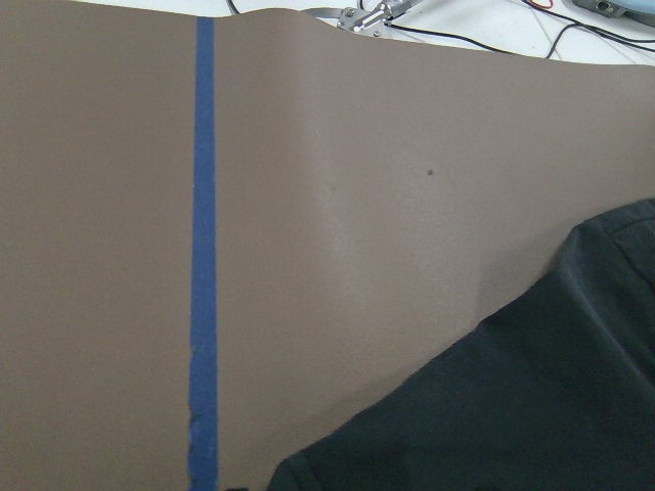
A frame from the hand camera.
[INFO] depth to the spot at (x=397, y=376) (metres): 0.196
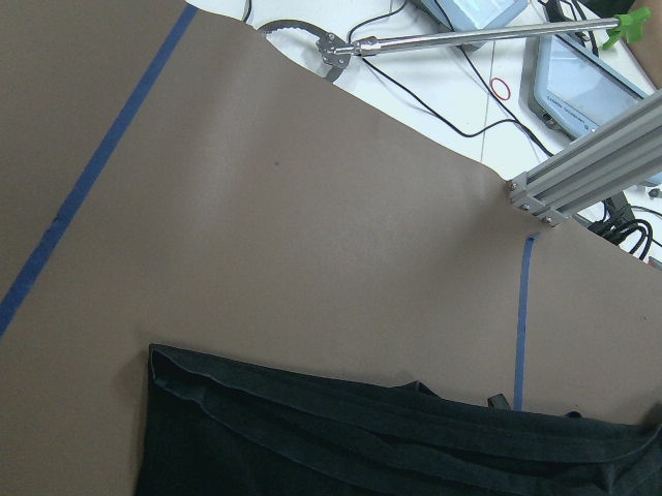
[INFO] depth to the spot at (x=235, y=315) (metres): 0.349
